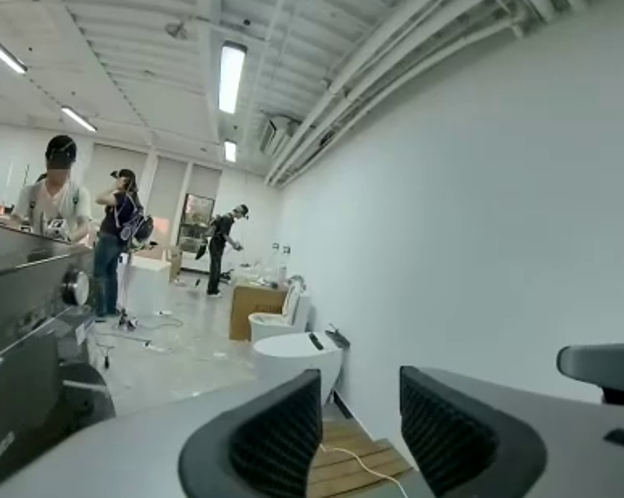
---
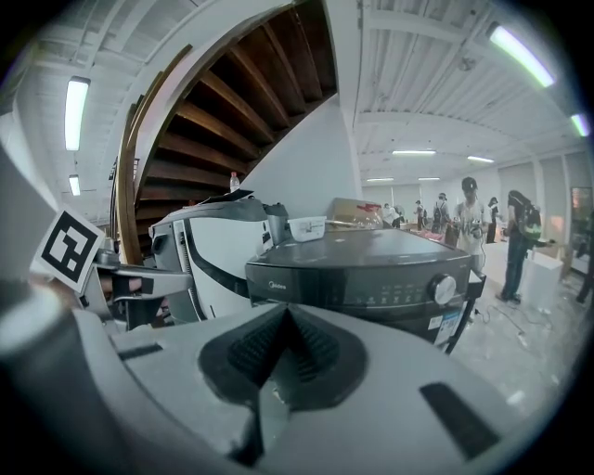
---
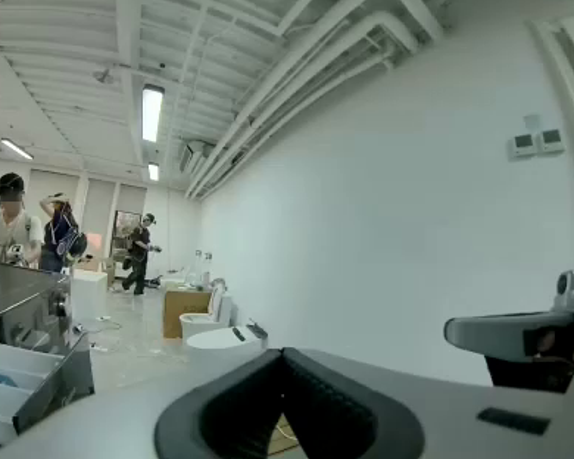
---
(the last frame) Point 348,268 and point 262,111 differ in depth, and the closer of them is point 348,268.
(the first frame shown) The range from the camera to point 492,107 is 0.90 m.
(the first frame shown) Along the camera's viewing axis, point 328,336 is 1.93 m out.
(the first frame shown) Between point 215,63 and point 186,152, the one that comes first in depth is point 215,63.
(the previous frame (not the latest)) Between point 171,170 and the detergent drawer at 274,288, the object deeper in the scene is point 171,170.
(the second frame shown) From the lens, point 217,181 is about 1.47 m away.
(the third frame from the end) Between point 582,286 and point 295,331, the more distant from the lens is point 295,331.
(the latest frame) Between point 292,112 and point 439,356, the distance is 1.98 m.
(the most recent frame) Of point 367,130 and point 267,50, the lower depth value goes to point 367,130.
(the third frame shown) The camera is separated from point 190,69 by 1.75 m.
